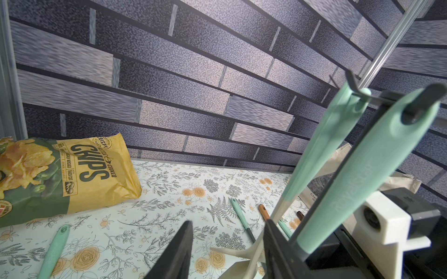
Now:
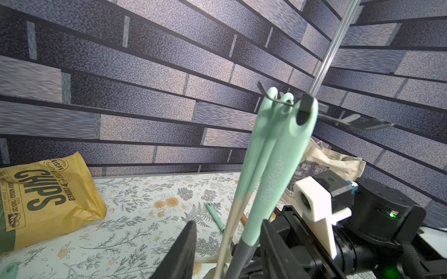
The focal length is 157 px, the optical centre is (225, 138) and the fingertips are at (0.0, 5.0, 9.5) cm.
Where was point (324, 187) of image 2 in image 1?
[400, 207]
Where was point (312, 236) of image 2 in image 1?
[366, 259]
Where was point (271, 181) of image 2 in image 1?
[351, 187]
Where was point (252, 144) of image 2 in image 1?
[316, 142]
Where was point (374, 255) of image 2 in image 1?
out of view
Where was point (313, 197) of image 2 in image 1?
[388, 216]
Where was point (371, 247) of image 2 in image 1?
out of view
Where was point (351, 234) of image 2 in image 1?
[414, 268]
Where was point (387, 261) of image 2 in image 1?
out of view
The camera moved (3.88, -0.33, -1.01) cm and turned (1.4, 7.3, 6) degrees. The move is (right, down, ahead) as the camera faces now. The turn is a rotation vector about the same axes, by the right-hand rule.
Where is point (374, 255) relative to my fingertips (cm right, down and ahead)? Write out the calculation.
In image 1: out of view, so can't triangulate
Estimated depth ≈ 20.6 cm
Right of the camera ≈ 19.6 cm
Down from the camera ≈ 14.5 cm
From the fingertips = (right, down, depth) - fingertips = (19.6, 14.5, 20.6) - (0.0, 5.0, 9.5) = (19.6, 9.5, 11.1) cm
Is that point where the fingertips would close? no
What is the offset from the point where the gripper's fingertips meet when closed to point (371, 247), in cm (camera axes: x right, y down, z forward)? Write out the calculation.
In image 1: out of view, so can't triangulate
Estimated depth ≈ 20.9 cm
Right of the camera ≈ 19.5 cm
Down from the camera ≈ 13.7 cm
From the fingertips = (right, down, depth) - fingertips = (19.5, 13.7, 20.9) - (0.0, 5.0, 9.5) = (19.5, 8.7, 11.4) cm
Is that point where the fingertips would close? no
